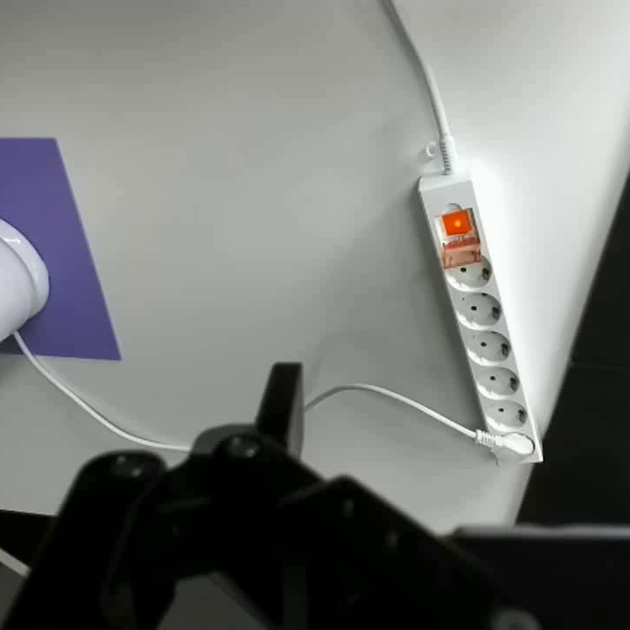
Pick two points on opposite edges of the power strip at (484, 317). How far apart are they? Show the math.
Physical size ≈ 4.5 cm
Edges: (456, 325), (504, 312)
Apparent size = √((504 - 456)² + (325 - 312)²) = 50 px
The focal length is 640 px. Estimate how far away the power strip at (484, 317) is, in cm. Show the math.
Depth = focal length × physical size / apparent size = 640 × 4.5 / 50 = 57.6 cm
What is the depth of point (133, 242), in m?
0.66
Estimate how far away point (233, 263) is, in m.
0.65
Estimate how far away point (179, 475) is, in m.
0.12
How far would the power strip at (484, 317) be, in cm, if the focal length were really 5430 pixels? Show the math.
Depth = focal length × physical size / apparent size = 5430 × 4.5 / 50 = 488.7 cm
